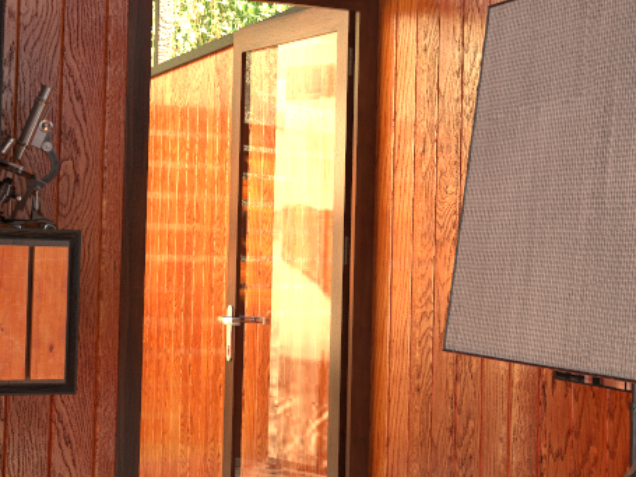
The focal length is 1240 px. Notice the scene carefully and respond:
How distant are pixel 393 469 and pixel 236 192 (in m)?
1.14

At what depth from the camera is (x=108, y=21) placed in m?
3.26

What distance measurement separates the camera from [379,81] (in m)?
3.57

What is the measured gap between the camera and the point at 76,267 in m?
2.92

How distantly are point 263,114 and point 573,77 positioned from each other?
3165 mm

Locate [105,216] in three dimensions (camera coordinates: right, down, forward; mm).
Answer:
(-563, -59, 3254)

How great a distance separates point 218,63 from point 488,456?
89.9 inches

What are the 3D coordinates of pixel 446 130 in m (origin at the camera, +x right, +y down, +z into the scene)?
(0.33, -0.28, 3.23)

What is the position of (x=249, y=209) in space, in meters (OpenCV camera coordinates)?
(-0.23, -0.10, 4.07)

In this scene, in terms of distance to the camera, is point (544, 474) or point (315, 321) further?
point (315, 321)

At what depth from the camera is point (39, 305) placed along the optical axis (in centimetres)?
286

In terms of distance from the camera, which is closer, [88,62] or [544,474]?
[544,474]

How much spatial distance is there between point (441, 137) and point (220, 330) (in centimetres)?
171

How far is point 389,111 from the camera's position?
3.52m

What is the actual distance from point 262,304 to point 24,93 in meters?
1.17

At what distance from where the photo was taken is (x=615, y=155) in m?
0.83

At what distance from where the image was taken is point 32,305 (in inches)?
113

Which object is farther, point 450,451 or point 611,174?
point 450,451

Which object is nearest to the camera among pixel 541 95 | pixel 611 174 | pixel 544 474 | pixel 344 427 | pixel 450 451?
pixel 611 174

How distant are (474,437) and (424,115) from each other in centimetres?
86

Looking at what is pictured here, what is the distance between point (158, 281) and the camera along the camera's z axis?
5405 mm

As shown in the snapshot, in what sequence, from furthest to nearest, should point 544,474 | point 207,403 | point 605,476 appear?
point 207,403 → point 544,474 → point 605,476

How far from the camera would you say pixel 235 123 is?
13.6ft
